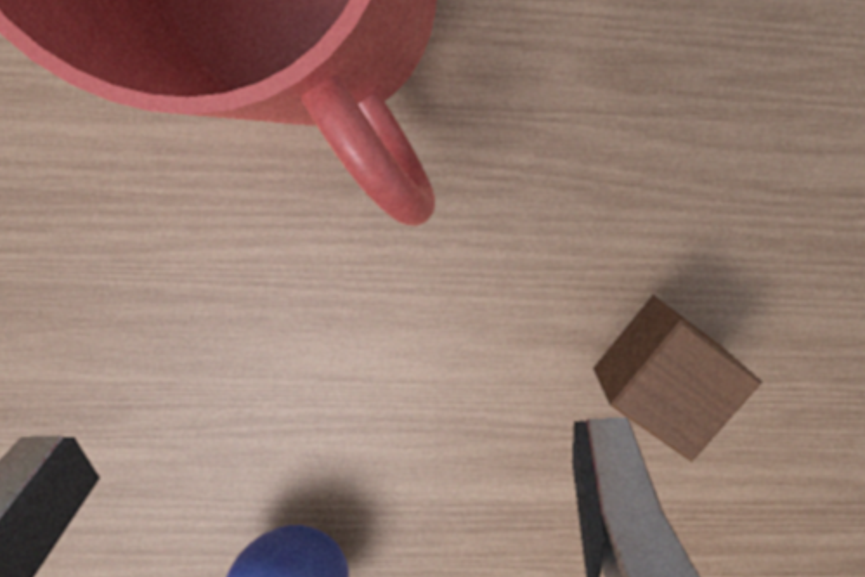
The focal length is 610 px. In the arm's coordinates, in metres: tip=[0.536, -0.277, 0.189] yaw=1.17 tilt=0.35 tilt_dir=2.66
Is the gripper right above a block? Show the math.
Block: pixel (673, 378)
Spot straight below the gripper: (405, 304)
Gap right in the image ~ 0.086 m
Gap up in the image ~ -0.018 m
Image right, in the arm's axes = (cos(yaw), sin(yaw)) = (cos(1.17), sin(1.17)) = (0.390, 0.921)
Image up, in the arm's axes = (-sin(yaw), cos(yaw)) = (-0.921, 0.390)
Move = gap right * image right + gap up * image up = 0.086 * (0.390, 0.921) + (-0.018) * (-0.921, 0.390) = (0.050, 0.072) m
Target = tip + move = (0.536, -0.277) + (0.050, 0.072) = (0.586, -0.205) m
Length of the move = sqrt(0.050**2 + 0.072**2) = 0.088 m
Lined up (within 0.02 m)? 0.088 >= 0.02, so no
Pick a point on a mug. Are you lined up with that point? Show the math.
Mug: pixel (247, 54)
Spot straight below the gripper: (405, 304)
Gap right in the image ~ -0.043 m
Gap up in the image ~ 0.083 m
Image right, in the arm's axes = (cos(yaw), sin(yaw)) = (cos(1.17), sin(1.17)) = (0.390, 0.921)
Image up, in the arm's axes = (-sin(yaw), cos(yaw)) = (-0.921, 0.390)
Move = gap right * image right + gap up * image up = -0.043 * (0.390, 0.921) + 0.083 * (-0.921, 0.390) = (-0.093, -0.007) m
Target = tip + move = (0.536, -0.277) + (-0.093, -0.007) = (0.443, -0.284) m
Length of the move = sqrt((-0.093)**2 + (-0.007)**2) = 0.093 m
Lined up (within 0.02 m)? 0.093 >= 0.02, so no
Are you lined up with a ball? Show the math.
Ball: pixel (288, 576)
Spot straight below the gripper: (405, 304)
Gap right in the image ~ -0.040 m
Gap up in the image ~ -0.082 m
Image right, in the arm's axes = (cos(yaw), sin(yaw)) = (cos(1.17), sin(1.17)) = (0.390, 0.921)
Image up, in the arm's axes = (-sin(yaw), cos(yaw)) = (-0.921, 0.390)
Move = gap right * image right + gap up * image up = -0.040 * (0.390, 0.921) + (-0.082) * (-0.921, 0.390) = (0.060, -0.069) m
Target = tip + move = (0.536, -0.277) + (0.060, -0.069) = (0.596, -0.346) m
Length of the move = sqrt(0.060**2 + (-0.069)**2) = 0.091 m
Lined up (within 0.02 m)? 0.091 >= 0.02, so no
